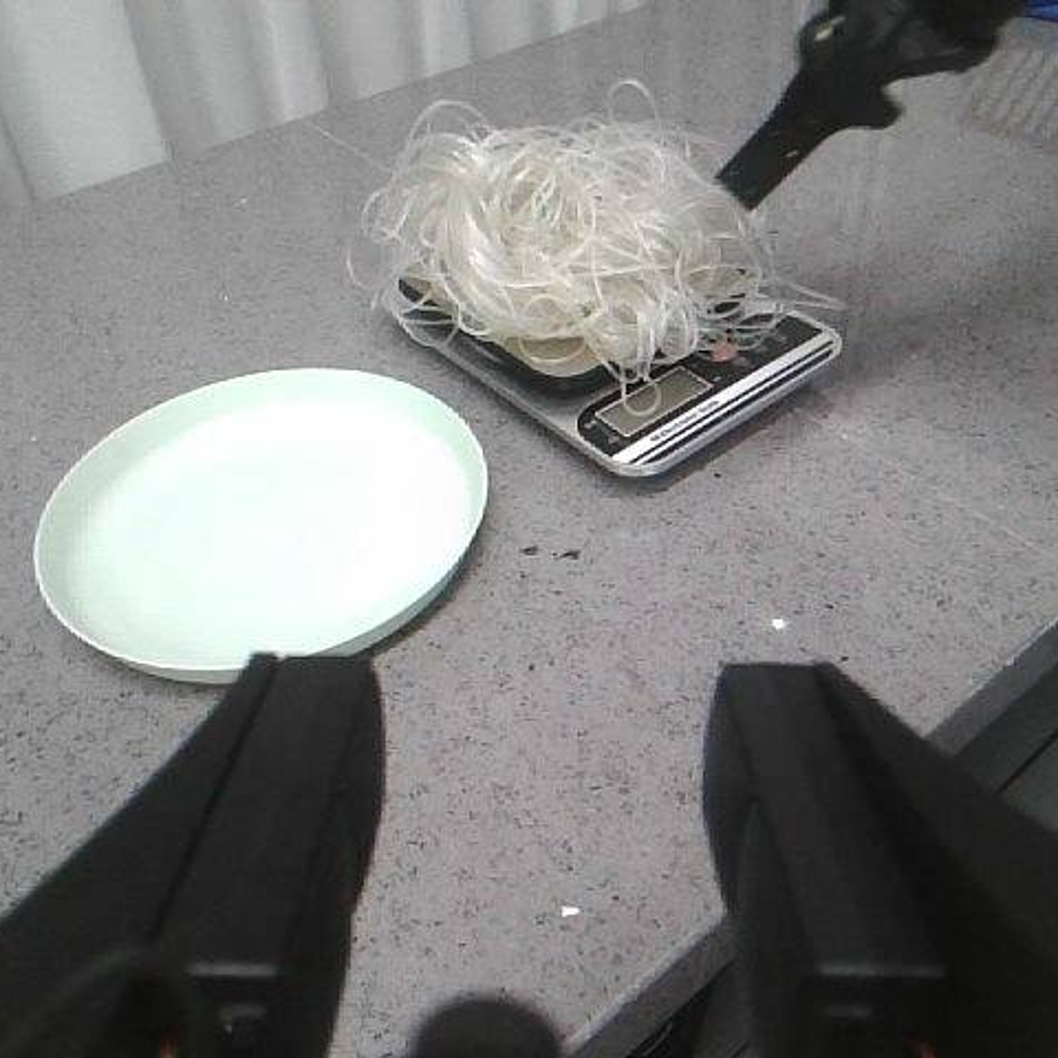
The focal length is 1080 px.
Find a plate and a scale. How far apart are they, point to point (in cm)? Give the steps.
Plate: at (281, 512), depth ≈ 46.4 cm
Scale: at (644, 430), depth ≈ 47.0 cm
Offset in the image plane ≈ 16.1 cm
Depth offset = 47.0 − 46.4 = 0.6 cm
Distance = √(offset in the image plane² + depth offset²) = √(16.1² + 0.6²) = 16.1 cm
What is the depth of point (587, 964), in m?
0.317
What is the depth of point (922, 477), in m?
0.472
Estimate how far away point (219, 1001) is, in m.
0.073
